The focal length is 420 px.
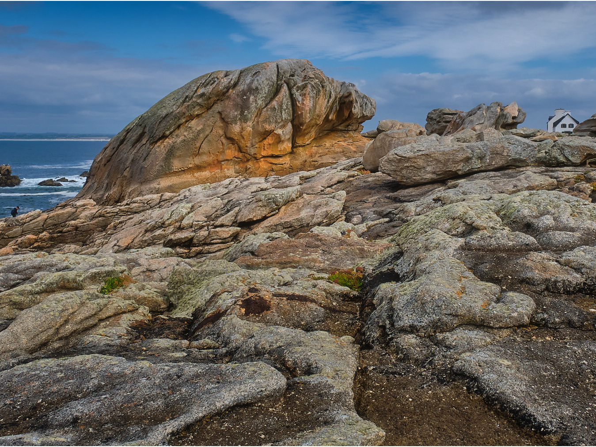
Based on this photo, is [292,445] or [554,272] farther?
[554,272]

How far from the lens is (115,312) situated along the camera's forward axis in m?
14.1

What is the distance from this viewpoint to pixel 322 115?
49.1m

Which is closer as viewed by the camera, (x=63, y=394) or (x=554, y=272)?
(x=63, y=394)

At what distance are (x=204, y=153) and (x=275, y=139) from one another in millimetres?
8160

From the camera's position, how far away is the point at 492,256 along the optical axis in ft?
45.6

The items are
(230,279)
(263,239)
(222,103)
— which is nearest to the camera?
(230,279)

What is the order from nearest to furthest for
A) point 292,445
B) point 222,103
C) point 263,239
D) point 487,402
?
point 292,445 → point 487,402 → point 263,239 → point 222,103

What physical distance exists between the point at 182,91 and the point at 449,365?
40923 mm

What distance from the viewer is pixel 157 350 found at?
11.1 meters

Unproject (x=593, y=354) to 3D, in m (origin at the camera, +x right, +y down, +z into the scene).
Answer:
(6.37, 2.81, 8.93)

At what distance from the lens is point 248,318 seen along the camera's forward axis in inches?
475

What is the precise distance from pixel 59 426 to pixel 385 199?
73.2ft

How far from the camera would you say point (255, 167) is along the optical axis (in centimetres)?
4684

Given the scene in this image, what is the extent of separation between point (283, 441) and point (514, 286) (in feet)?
27.8

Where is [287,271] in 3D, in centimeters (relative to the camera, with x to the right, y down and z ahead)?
(-40, 191, 1660)

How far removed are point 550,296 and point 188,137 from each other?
37.6 m

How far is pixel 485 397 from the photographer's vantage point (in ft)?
26.0

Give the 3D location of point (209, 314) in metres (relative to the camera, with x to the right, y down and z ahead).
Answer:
(-2.76, 2.85, 13.20)

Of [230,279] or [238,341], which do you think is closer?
[238,341]

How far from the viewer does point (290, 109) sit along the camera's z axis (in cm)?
4614

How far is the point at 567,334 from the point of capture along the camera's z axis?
32.1 feet

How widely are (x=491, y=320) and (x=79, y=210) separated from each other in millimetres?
37522
